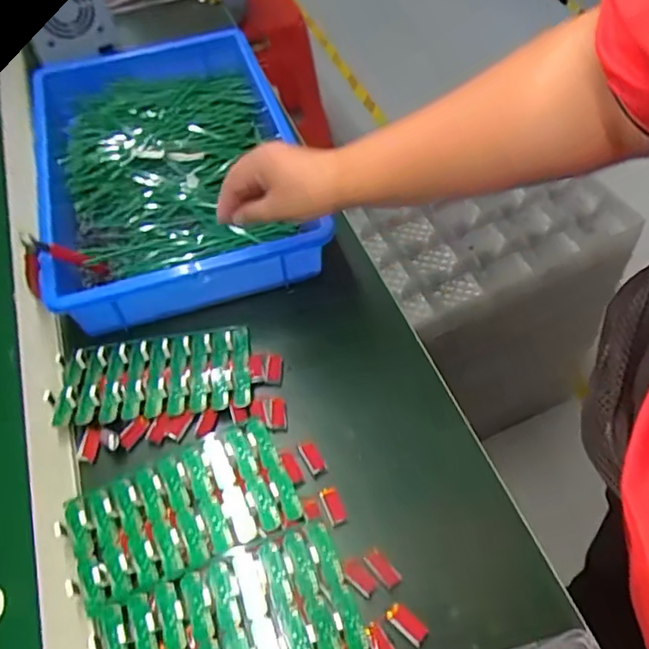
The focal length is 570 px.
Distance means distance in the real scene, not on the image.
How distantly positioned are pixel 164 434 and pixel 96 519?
3.57 inches

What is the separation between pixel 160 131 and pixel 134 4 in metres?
0.422

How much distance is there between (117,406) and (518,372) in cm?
78.9

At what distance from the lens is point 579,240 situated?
0.942m

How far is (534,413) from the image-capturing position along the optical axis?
1.324 metres

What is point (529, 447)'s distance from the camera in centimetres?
118.5

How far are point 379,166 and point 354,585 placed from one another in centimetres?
32.1

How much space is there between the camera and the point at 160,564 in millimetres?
455

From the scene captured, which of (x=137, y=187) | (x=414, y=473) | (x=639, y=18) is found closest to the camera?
(x=639, y=18)

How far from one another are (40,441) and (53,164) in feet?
1.170

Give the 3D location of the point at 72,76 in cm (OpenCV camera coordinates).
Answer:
(-33.3, -32.8, 76.0)

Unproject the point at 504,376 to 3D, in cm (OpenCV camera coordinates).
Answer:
(33.9, 9.8, 108.5)

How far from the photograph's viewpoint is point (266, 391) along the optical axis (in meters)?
0.558

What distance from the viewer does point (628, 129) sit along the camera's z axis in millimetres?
372

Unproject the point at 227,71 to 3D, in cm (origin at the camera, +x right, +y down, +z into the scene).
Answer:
(-13.5, -35.3, 80.3)

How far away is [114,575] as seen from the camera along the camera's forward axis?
1.501 feet

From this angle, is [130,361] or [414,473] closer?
[414,473]

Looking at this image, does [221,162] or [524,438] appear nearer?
[221,162]

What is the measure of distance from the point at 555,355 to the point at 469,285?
0.287 metres

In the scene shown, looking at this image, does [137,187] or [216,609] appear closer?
[216,609]

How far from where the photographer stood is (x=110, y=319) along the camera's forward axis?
0.580 m

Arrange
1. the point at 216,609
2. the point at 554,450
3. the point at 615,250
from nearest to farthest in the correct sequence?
1. the point at 216,609
2. the point at 615,250
3. the point at 554,450

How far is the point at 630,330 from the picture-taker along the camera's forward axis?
1.294 feet
